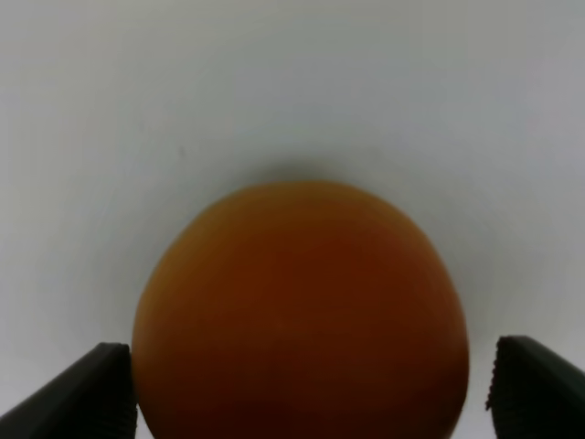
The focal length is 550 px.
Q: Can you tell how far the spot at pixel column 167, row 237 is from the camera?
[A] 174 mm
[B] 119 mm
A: B
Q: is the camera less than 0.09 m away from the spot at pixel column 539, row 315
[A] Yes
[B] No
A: B
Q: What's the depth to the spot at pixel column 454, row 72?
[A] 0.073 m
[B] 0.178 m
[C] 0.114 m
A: C
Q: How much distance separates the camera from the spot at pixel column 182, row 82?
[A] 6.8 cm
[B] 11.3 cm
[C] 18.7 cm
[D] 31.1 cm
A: B
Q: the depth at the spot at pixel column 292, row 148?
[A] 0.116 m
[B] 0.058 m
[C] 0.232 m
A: A
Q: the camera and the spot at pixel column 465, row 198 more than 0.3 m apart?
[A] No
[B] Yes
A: A
